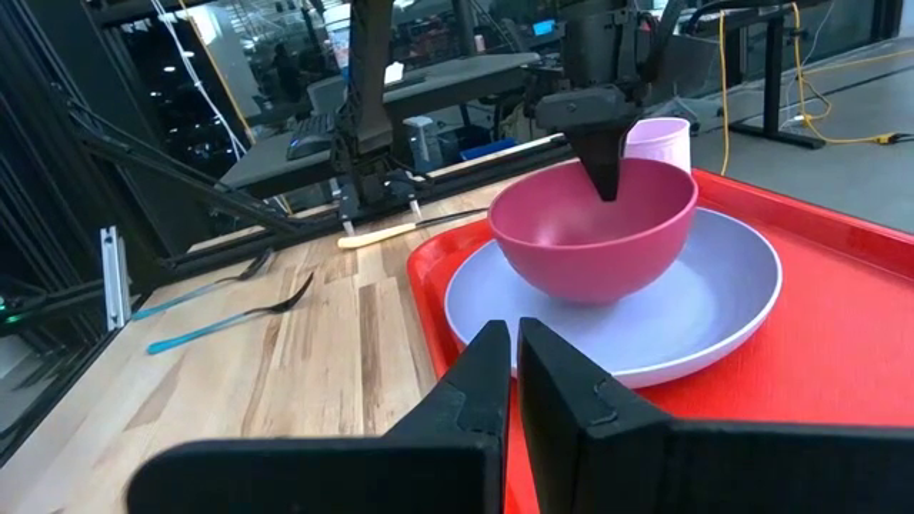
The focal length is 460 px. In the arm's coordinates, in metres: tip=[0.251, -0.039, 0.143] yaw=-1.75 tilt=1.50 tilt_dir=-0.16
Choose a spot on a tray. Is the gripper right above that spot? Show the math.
Tray: pixel (820, 369)
Spot straight below the gripper: below the picture
Offset right in the picture ≈ 0.168 m
Offset up in the picture ≈ 0.131 m
Picture right, in the arm's axes = (cos(yaw), sin(yaw)) = (cos(-1.75), sin(-1.75)) = (-0.178, -0.984)
Picture up, in the arm's axes = (-sin(yaw), cos(yaw)) = (0.984, -0.178)
Move = offset right × picture right + offset up × picture up = 0.168 × (-0.178, -0.984) + 0.131 × (0.984, -0.178) = (0.099, -0.189) m
New position = tip + move = (0.251, -0.039) + (0.099, -0.189) = (0.350, -0.228) m
Length of the move = √(0.099² + (-0.189)²) = 0.213 m
Lined up (within 0.02 m)? 0.213 ≥ 0.02, so no
